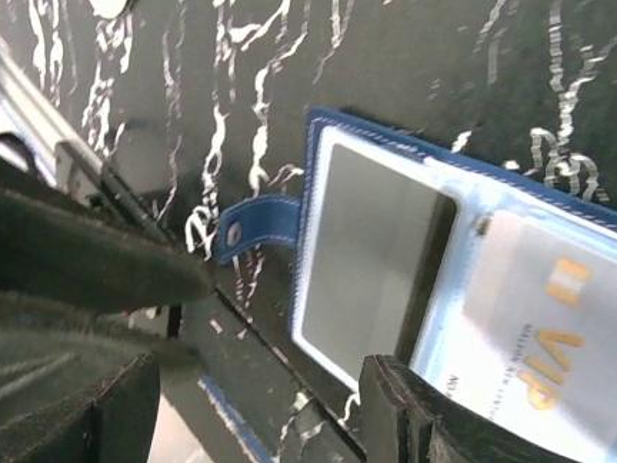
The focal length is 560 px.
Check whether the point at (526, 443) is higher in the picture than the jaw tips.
nope
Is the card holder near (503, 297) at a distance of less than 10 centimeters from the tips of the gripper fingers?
yep
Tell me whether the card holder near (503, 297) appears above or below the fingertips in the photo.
above
